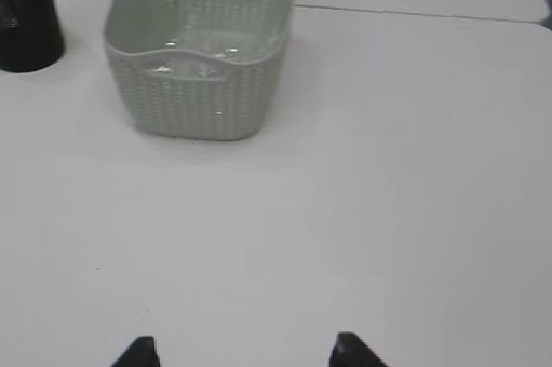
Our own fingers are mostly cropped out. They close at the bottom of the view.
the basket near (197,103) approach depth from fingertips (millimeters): 350
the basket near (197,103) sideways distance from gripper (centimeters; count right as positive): -3.1
